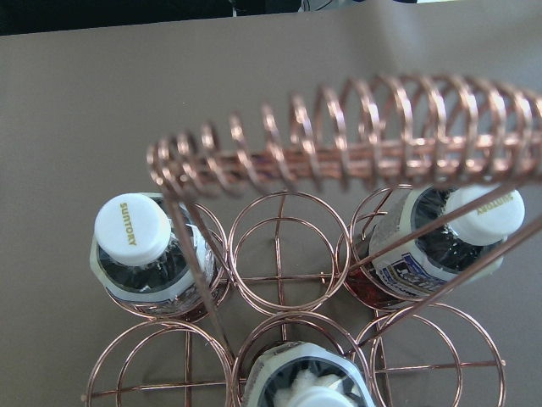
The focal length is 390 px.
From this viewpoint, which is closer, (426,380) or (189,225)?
(189,225)

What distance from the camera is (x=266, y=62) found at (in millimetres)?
477

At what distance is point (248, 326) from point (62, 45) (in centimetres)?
39.7

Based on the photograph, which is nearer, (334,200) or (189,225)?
(189,225)

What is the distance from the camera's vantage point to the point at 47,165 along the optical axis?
0.413m

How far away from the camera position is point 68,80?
1.489ft

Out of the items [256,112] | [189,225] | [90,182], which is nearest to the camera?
[189,225]

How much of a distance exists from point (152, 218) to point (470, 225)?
14.5cm

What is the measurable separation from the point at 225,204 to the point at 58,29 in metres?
0.345

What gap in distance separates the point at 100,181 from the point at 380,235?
295mm

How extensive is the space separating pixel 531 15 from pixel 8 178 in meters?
0.675

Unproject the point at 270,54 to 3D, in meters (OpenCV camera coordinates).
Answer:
(-0.001, -0.185, 0.482)

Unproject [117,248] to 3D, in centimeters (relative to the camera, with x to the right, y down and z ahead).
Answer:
(-6.6, 1.8, 16.9)

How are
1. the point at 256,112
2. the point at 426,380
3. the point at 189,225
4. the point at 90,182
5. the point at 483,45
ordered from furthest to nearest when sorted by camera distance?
the point at 483,45
the point at 256,112
the point at 90,182
the point at 426,380
the point at 189,225

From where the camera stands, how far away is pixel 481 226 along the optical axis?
0.596 feet

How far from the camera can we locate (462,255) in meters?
0.203

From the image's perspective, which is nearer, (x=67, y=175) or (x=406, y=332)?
(x=406, y=332)

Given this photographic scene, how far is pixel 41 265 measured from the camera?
374 mm

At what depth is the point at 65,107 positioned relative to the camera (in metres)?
0.440

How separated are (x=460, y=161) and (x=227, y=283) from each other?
1.034ft

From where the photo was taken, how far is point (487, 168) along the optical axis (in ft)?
0.232

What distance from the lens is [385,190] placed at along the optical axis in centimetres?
42.1

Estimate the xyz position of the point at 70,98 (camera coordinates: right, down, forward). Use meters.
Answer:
(-0.227, -0.121, 0.445)
